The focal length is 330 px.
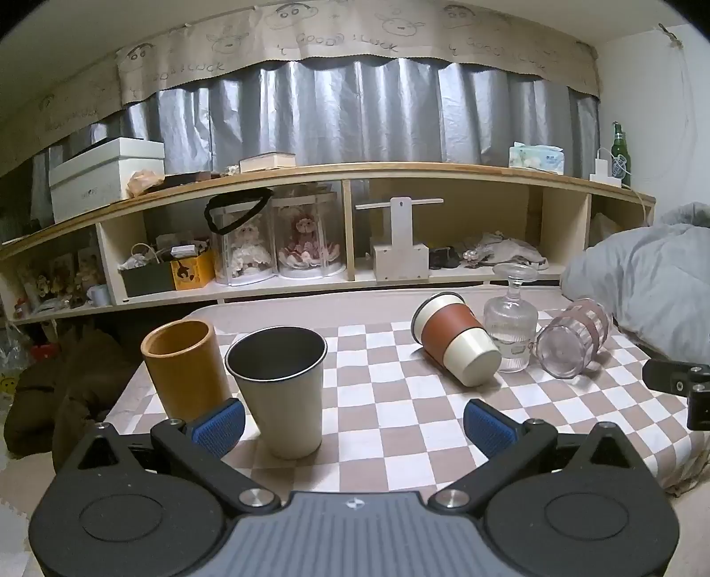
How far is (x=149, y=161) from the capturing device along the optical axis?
77.0 centimetres

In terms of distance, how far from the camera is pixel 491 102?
88.4 centimetres

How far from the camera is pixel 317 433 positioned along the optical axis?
287 mm

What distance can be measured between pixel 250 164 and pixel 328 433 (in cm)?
66.8

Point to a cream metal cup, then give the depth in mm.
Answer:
(280, 391), 236 mm

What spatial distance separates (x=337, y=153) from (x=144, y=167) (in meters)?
0.606

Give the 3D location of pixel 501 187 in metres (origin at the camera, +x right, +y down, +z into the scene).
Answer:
(0.489, -0.451, 0.958)

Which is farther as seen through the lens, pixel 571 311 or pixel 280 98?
pixel 280 98

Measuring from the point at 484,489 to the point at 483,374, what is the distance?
1.044 feet

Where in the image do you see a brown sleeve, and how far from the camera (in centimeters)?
(448, 329), 37.1 centimeters

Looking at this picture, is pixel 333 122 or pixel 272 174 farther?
pixel 333 122

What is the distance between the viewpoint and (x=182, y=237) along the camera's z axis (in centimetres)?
89.9

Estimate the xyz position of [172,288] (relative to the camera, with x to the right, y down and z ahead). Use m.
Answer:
(-0.518, -0.100, 0.843)

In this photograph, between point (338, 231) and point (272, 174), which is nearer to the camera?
point (272, 174)

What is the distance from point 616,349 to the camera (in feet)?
1.290

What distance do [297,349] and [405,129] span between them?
0.922 meters

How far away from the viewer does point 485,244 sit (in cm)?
88.2

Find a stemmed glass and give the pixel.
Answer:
[510,324]

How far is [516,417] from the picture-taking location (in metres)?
0.311

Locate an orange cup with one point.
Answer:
(184, 369)

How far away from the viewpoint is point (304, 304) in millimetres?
718
